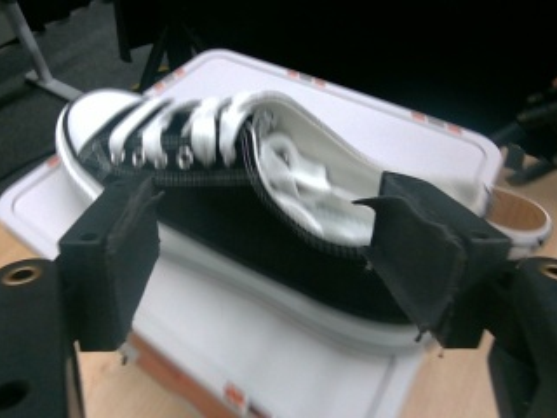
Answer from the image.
Input: How big is the depth gap between the platform at (413, 138) and the spot at (169, 338)? Reply in plain English.
Output: 92 mm.
Input: How far does the spot at (169, 46) lie from the point of view of this shot? Reply in plain English.
Output: Roughly 1558 mm from the viewpoint.
Input: Distance of the spot at (101, 255) from the lens? Reply in plain English.
Output: I'd estimate 71 mm.
Input: What's the camera depth reading for the spot at (213, 33)? Reply in plain English.
Output: I'd estimate 1426 mm.
Input: Check whether the distance from the camera to the spot at (100, 312) exceeds 100 mm.
Output: no
Input: What's the camera's distance to the spot at (535, 291)? Reply in plain English.
Output: About 69 mm.
Input: What distance is the spot at (129, 75) from the camera at? Reply in plain English.
Output: Somewhere near 1803 mm.
